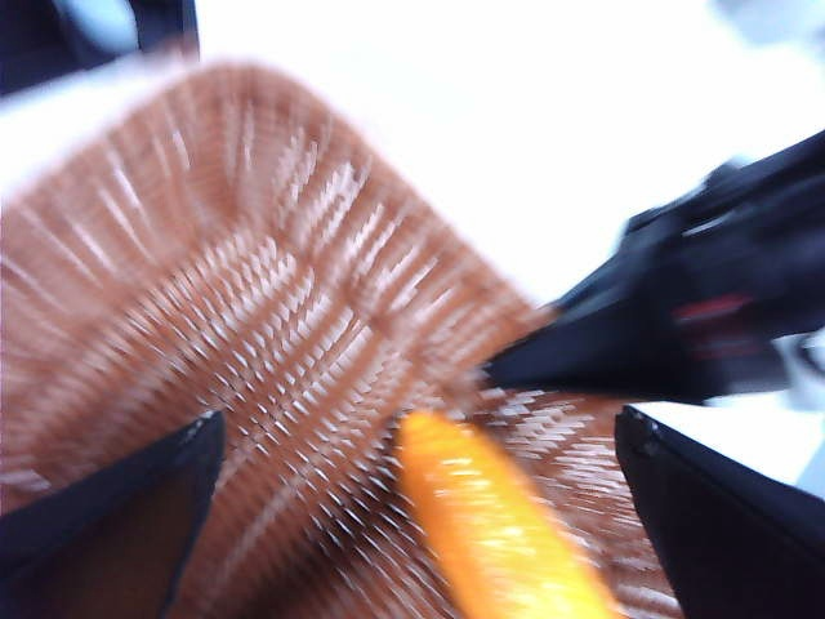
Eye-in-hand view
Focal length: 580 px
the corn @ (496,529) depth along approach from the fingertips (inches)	2.6
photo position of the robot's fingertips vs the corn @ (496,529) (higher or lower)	higher
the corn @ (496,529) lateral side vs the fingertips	right
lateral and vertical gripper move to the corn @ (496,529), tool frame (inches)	right 1.1, then down 3.3
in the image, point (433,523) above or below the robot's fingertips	below
